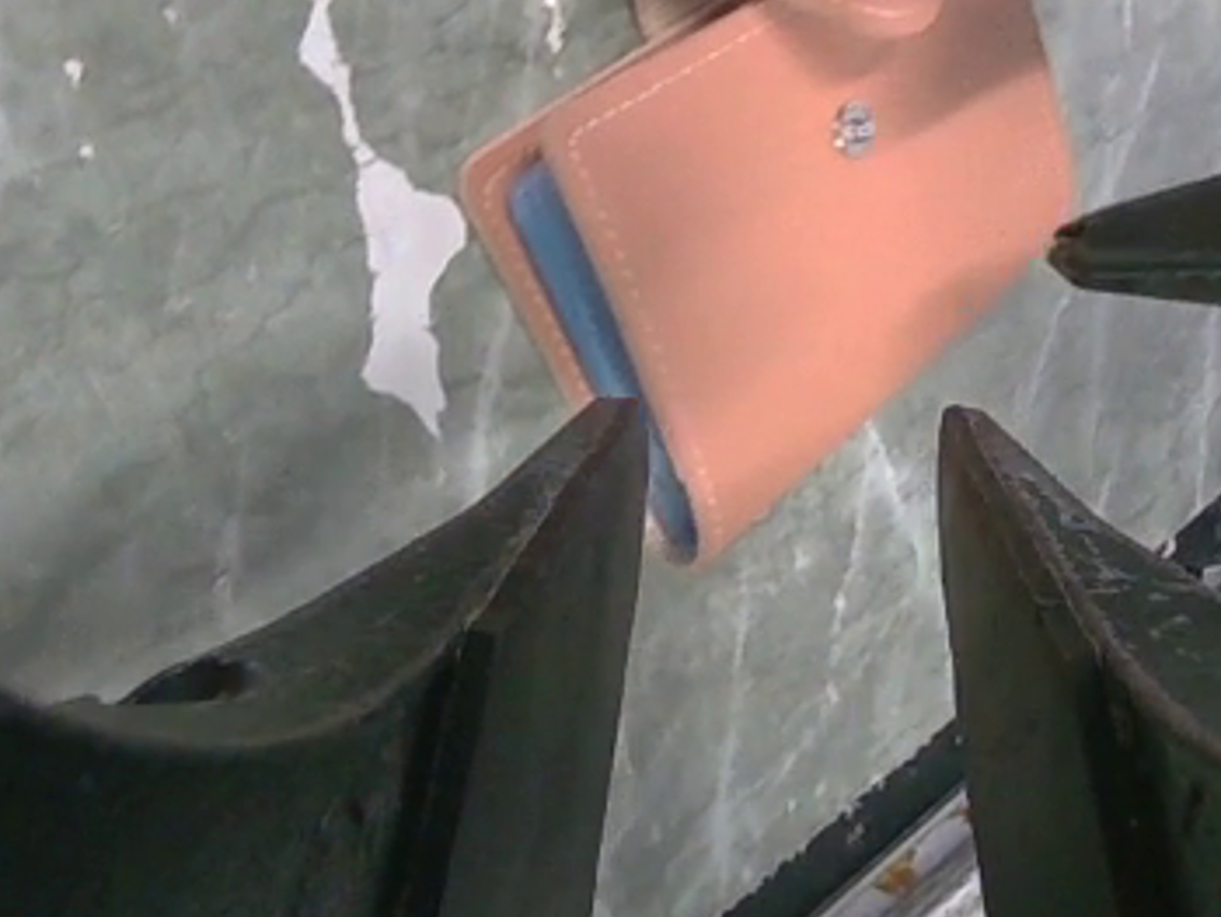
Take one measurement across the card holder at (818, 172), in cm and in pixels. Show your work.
Actual size ≈ 7.8 cm
Opposite edges: (635, 2), (944, 343)
Size in pixels = √((944 − 635)² + (343 − 2)²) = 460 px
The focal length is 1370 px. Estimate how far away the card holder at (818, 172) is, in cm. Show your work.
Distance from the camera = focal length × actual size / size in pixels = 1370 × 7.8 / 460 = 23.2 cm
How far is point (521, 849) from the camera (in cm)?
8.5
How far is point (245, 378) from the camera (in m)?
0.17
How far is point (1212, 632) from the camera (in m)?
0.09
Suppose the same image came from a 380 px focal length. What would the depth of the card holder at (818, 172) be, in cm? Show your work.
Distance from the camera = focal length × actual size / size in pixels = 380 × 7.8 / 460 = 6.4 cm
